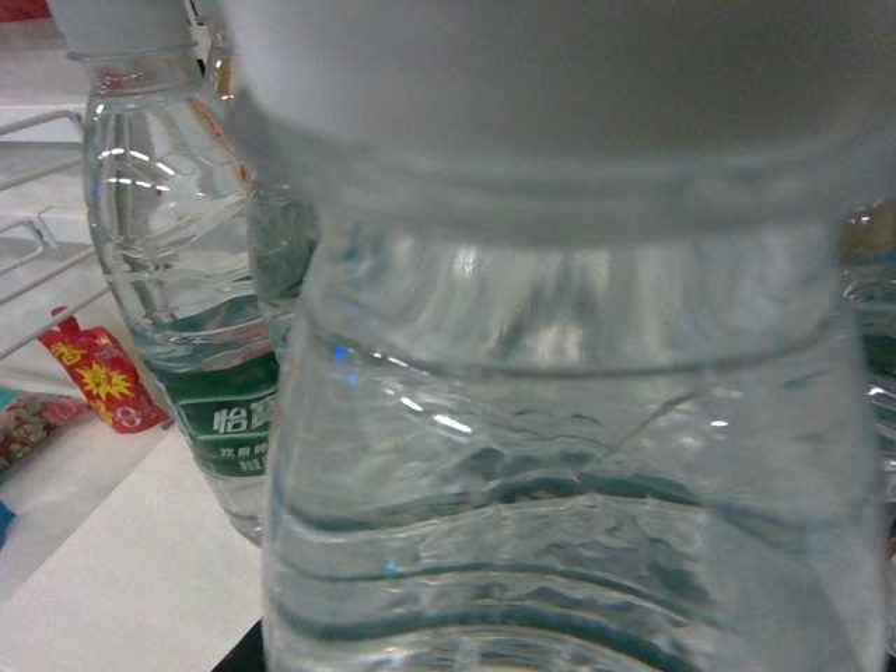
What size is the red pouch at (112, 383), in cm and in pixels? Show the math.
Real span ≈ 15.7 cm
Edge pixels: (63, 321), (147, 428)
Apparent span = √((147 - 63)² + (428 - 321)²) = 136 px
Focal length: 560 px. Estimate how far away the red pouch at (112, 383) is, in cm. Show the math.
Distance from the camera = focal length · real span / apparent span = 560 · 15.7 / 136 = 64.6 cm
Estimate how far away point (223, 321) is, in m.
0.174
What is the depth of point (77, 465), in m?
0.645
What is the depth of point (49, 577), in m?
0.266
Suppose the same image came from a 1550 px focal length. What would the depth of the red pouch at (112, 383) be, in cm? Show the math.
Distance from the camera = focal length · real span / apparent span = 1550 · 15.7 / 136 = 178.9 cm
